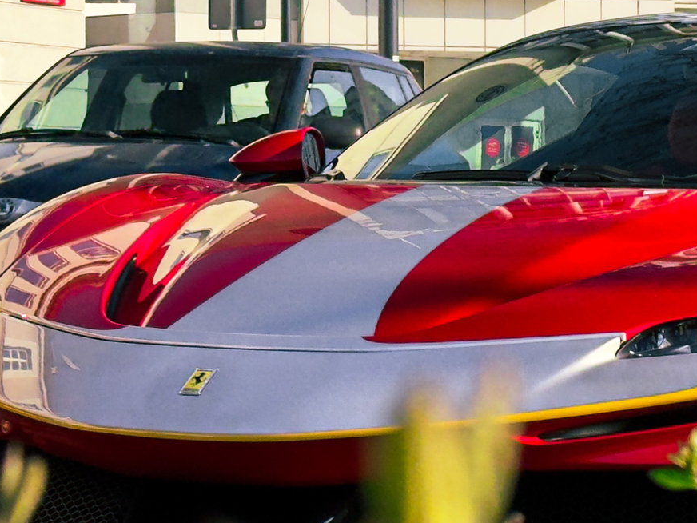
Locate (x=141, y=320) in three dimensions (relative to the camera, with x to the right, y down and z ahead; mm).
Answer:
(-368, 105, 3644)

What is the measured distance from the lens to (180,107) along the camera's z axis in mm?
10977

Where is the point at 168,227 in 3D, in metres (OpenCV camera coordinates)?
(-0.36, -0.07, 4.13)

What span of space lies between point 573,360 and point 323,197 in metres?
1.22

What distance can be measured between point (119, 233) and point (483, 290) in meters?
0.99

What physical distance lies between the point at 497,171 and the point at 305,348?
130cm

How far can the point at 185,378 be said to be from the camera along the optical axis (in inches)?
135

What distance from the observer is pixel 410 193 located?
4.29 meters

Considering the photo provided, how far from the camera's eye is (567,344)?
3.25 m

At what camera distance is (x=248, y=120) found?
10901 mm

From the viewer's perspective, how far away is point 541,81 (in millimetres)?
4916

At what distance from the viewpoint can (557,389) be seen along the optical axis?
3.17 m

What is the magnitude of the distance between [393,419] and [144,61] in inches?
428

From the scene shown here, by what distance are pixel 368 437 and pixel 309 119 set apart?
7.83 m

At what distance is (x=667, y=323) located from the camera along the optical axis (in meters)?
3.24

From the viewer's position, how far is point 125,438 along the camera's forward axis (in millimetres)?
3359

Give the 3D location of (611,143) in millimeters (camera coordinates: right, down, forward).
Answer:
(592, -267, 4475)

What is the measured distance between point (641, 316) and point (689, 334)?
0.09 m

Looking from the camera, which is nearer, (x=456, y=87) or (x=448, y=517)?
(x=448, y=517)
